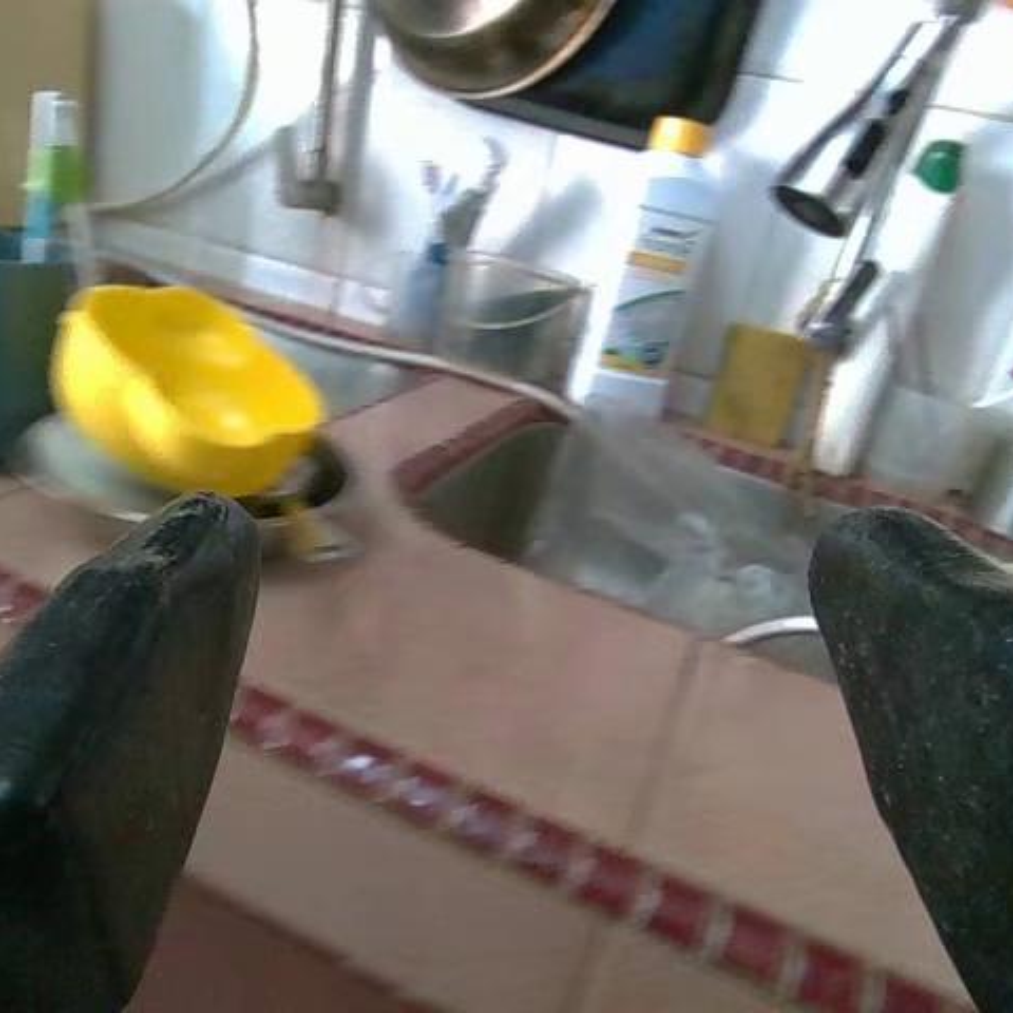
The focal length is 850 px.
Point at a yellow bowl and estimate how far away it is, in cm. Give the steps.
Location: (131, 389)
Endpoints: (74, 301), (282, 474)
Size in the image = √((282 - 74)² + (474 - 301)²) = 271 px
Actual size ≈ 10.4 cm
Distance = focal length · actual size / size in the image = 850 · 10.4 / 271 = 32.6 cm
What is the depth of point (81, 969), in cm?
6.1
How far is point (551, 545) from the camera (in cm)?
64.3
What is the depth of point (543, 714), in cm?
28.5
